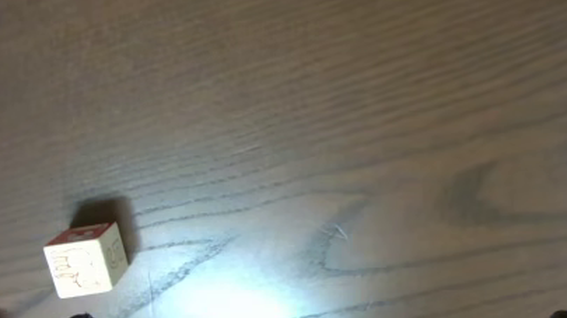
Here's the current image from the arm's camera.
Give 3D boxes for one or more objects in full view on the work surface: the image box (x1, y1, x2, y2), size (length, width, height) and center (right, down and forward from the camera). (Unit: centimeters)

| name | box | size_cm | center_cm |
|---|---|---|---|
| small white cube | [43, 223, 127, 298] | [3.4, 3.3, 3.1] | [-10.7, 5.3, 25.9] |

